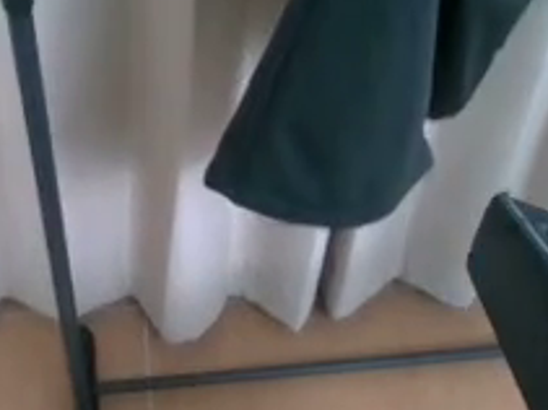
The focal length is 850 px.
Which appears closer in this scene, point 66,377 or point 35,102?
point 35,102

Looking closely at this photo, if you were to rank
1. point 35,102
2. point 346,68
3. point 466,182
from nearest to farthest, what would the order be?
1. point 346,68
2. point 35,102
3. point 466,182

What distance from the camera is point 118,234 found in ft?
4.21

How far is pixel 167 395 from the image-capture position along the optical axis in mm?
1318

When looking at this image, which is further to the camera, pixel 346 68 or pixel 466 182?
pixel 466 182

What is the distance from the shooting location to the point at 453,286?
4.645 feet

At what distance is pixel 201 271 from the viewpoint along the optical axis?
1.26 meters

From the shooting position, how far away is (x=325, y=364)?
1.36 m

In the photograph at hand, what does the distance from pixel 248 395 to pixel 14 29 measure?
0.79 m

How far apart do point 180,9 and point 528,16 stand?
15.79 inches

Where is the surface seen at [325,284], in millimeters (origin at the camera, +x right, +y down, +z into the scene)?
(76, 125, 1358)

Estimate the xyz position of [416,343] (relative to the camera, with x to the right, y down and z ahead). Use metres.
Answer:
(0.222, 0.225, 1.417)

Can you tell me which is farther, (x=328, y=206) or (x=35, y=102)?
(x=35, y=102)

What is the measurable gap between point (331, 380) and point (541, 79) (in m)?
0.55

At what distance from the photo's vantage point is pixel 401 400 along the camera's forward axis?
134.4cm

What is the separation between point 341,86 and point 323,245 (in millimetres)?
717

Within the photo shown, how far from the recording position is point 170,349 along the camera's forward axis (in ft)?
4.52

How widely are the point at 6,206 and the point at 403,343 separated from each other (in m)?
0.67

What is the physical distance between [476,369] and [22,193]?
75.5 centimetres

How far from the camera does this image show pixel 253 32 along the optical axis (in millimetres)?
1054

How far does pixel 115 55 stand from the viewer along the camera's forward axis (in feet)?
3.39

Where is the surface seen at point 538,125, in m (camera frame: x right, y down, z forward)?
(0.325, -0.097, 1.164)

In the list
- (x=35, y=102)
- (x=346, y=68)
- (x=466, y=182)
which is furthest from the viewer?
(x=466, y=182)
